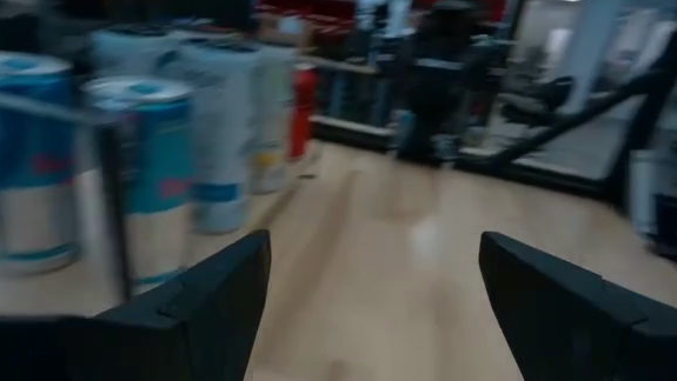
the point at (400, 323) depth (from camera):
33cm.
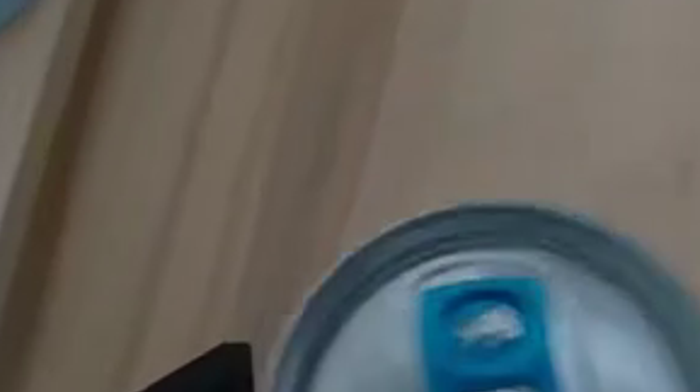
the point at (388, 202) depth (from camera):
23cm.
